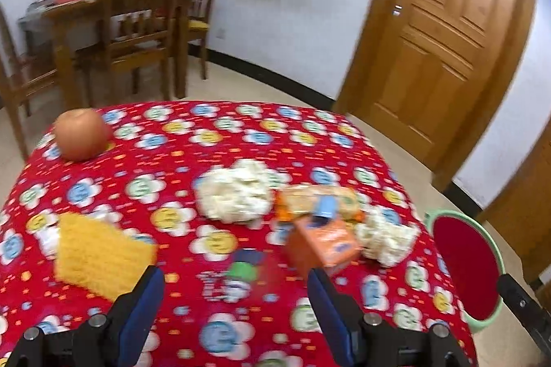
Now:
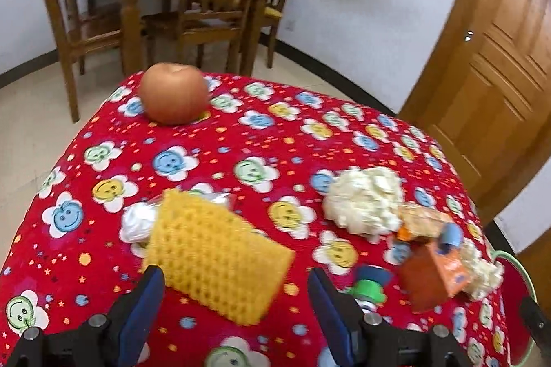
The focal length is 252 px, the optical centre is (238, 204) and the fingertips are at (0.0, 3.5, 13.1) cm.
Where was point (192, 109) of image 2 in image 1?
[94, 144]
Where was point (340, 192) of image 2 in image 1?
[203, 190]
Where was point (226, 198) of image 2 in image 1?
[118, 213]
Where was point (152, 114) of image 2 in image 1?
[66, 155]
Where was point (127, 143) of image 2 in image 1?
[50, 182]
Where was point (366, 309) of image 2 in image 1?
[236, 287]
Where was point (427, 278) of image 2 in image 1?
[305, 252]
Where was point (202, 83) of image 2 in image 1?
[100, 121]
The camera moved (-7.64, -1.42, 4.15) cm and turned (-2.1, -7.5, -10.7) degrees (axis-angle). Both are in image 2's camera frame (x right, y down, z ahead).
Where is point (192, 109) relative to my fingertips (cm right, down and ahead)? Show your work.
Match in image 1: (94, 144)
Lens distortion: too large to triangulate
Estimated depth ≈ 24.2 cm
Right of the camera ≈ -4.7 cm
Down from the camera ≈ -9.8 cm
Offset = (right, down, depth) − fingertips = (-4.7, -9.8, 24.2) − (0.0, 3.5, 13.1) = (-4.7, -13.3, 11.1) cm
If I closed now, would that point be between the fingertips? no
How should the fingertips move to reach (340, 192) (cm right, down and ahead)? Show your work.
Match in image 1: (203, 190)
Lens distortion: small
Corrected for the turn = (203, 190) rotated by (2.1, 7.5, 10.7) degrees = (240, 178)
Parallax in x = 240 − 340 = -100 px
Pixels from centre = 240 − 238 = 2 px
Depth = (focal length × move right − pixels from centre × move ahead) / parallax = (252 × (-7.64) − 2 × 4.15) / (-100) = (-1925.28 − 8.3) / (-100) = -1933.58 / (-100) = 19.3 cm
Right of the camera ≈ 8.3 cm
Down from the camera ≈ -1.0 cm
Offset = (right, down, depth) − fingertips = (8.3, -1.0, 19.3) − (0.0, 3.5, 13.1) = (8.3, -4.5, 6.2) cm
If I closed now, would that point be between the fingertips? no
